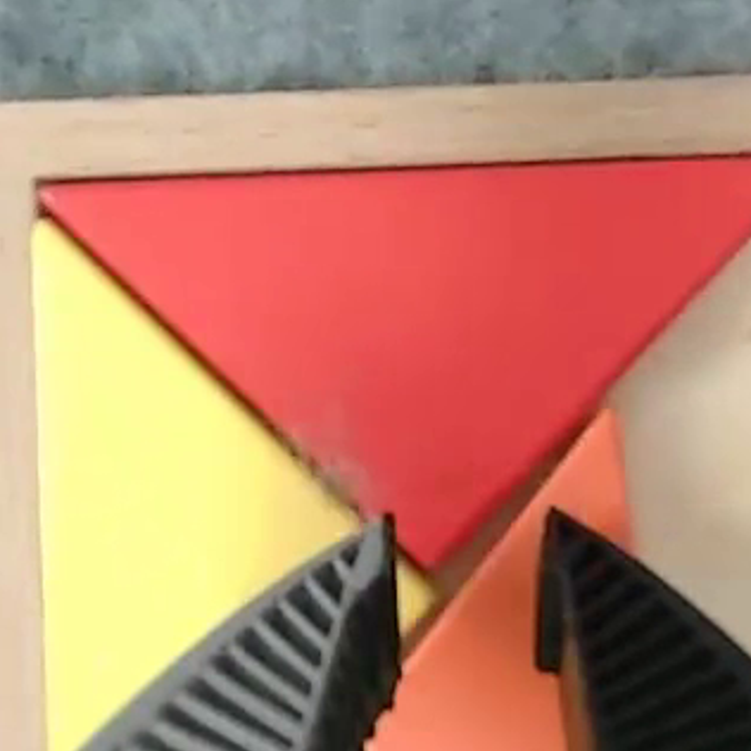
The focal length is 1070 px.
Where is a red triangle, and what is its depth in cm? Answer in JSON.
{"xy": [428, 322], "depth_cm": 13.3}
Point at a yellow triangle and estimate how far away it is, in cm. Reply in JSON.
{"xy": [158, 512], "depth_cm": 13.4}
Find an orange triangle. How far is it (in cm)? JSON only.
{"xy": [493, 740], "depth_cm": 13.1}
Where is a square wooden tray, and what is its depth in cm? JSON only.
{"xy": [466, 117], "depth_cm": 13.5}
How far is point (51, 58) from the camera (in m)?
0.145
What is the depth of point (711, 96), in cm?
13.6
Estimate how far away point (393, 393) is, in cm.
13.3
